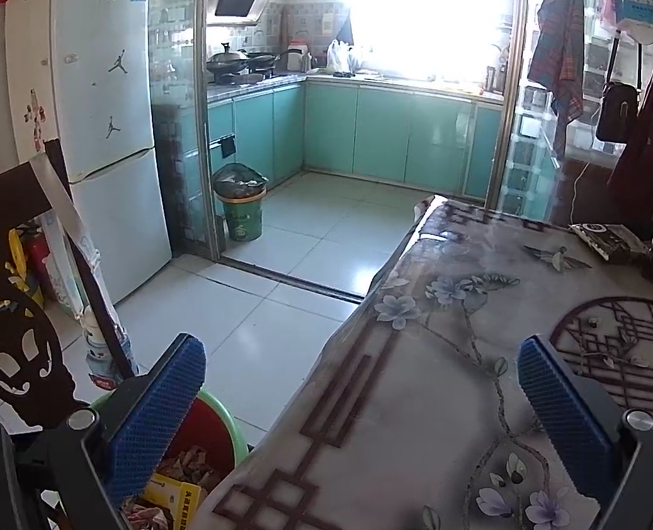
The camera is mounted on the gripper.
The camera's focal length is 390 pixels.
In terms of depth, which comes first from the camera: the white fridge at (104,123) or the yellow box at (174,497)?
The yellow box
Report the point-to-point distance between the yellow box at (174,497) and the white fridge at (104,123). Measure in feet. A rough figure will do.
5 feet
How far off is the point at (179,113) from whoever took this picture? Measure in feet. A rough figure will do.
5 feet
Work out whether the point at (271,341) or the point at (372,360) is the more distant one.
The point at (271,341)
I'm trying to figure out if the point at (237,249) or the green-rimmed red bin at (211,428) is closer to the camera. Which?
The green-rimmed red bin at (211,428)
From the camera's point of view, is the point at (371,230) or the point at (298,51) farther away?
The point at (298,51)
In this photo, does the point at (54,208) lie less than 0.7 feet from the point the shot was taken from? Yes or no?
No
